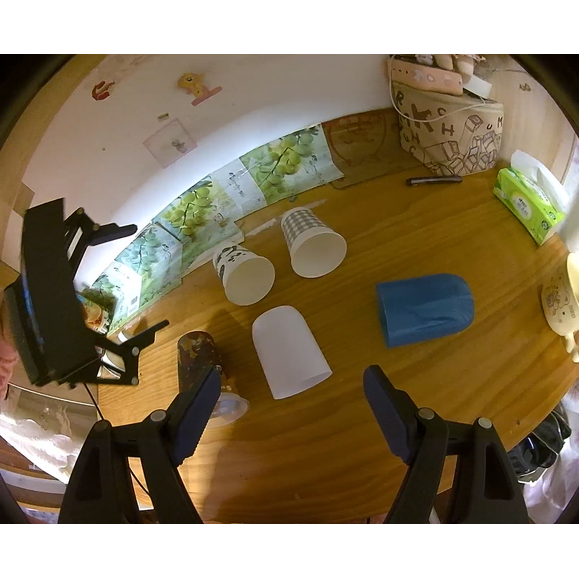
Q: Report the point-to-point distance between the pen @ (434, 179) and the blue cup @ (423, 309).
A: 272 millimeters
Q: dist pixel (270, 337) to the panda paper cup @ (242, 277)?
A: 93 millimeters
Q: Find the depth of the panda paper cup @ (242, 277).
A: 279 millimeters
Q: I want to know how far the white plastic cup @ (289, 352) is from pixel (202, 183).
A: 342 millimeters
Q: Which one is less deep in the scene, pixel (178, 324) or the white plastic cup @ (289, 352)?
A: the white plastic cup @ (289, 352)
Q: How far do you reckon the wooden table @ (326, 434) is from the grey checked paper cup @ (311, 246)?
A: 220 millimeters
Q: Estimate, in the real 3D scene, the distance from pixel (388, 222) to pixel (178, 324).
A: 387 millimeters
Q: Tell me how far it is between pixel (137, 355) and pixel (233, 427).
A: 166 millimeters
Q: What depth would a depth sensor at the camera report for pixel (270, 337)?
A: 235 millimeters
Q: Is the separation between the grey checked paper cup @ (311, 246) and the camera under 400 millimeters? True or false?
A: true
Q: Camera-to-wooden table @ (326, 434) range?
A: 226 millimeters
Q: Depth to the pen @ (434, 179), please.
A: 279 millimeters
